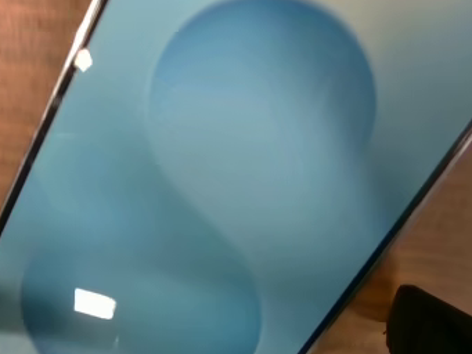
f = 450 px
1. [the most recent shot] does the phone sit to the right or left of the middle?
Right.
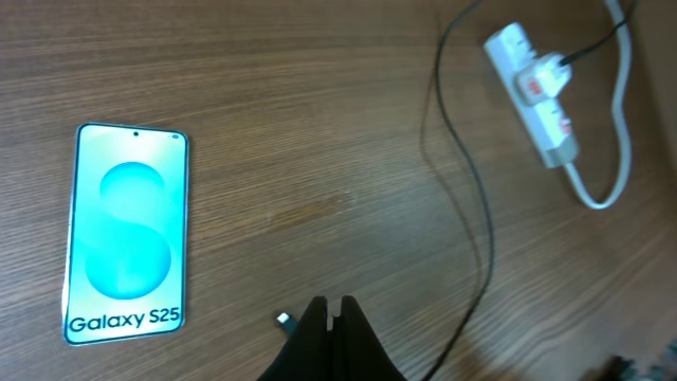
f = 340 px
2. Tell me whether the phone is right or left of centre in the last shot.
Left.
